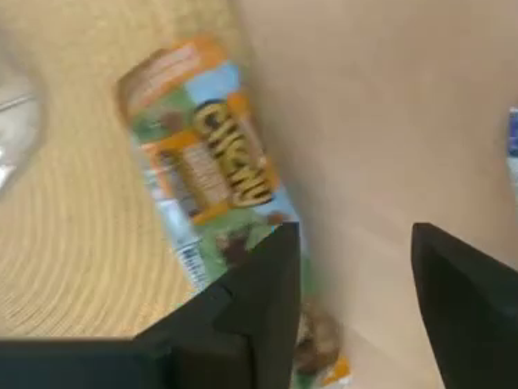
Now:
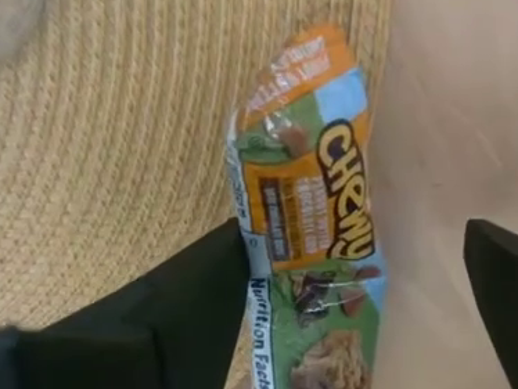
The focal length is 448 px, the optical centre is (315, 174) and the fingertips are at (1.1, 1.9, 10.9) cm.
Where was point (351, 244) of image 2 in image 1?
[247, 192]
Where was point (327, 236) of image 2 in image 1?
[223, 188]
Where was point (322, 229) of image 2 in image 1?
[217, 183]
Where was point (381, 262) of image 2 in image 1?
[289, 206]
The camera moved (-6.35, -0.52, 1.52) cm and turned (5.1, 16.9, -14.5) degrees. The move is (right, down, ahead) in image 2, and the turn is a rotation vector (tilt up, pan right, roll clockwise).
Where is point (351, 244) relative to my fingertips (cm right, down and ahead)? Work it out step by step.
Match in image 1: (247, 192)
Lens distortion: small
With the camera's turn undone = (247, 192) rotated by (-5.1, -16.9, 14.5) degrees = (93, 198)
Parallax in x = 93 - 351 = -258 px
Pixels from centre = 93 - 315 = -222 px
Depth = (focal length · move right - pixels from centre · move ahead) / parallax = (448 · (-6.35) - (-222) · 1.52) / (-258) = (-2844.8 - (-337.44)) / (-258) = -2507.36 / (-258) = 9.7 cm
Right of the camera = (x - centre x) · depth / focal length = (351 - 315) · 9.7 / 448 = 0.8 cm
Down from the camera = (y - centre y) · depth / focal length = (244 - 174) · 9.7 / 448 = 1.5 cm
Offset = (right, down, depth) - fingertips = (0.8, 1.5, 9.7) - (1.1, 1.9, 10.9) = (-0.3, -0.4, -1.2) cm
Between the fingers? yes
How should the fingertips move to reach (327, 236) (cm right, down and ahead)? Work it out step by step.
Match in image 1: (223, 188)
Lens distortion: small
With the camera's turn undone = (223, 188) rotated by (-5.1, -16.9, 14.5) degrees = (66, 187)
Parallax in x = 66 - 327 = -261 px
Pixels from centre = 66 - 315 = -249 px
Depth = (focal length · move right - pixels from centre · move ahead) / parallax = (448 · (-6.35) - (-249) · 1.52) / (-261) = (-2844.8 - (-378.48)) / (-261) = -2466.32 / (-261) = 9.4 cm
Right of the camera = (x - centre x) · depth / focal length = (327 - 315) · 9.4 / 448 = 0.3 cm
Down from the camera = (y - centre y) · depth / focal length = (236 - 174) · 9.4 / 448 = 1.3 cm
Offset = (right, down, depth) - fingertips = (0.3, 1.3, 9.4) - (1.1, 1.9, 10.9) = (-0.8, -0.6, -1.5) cm
Between the fingers? maybe
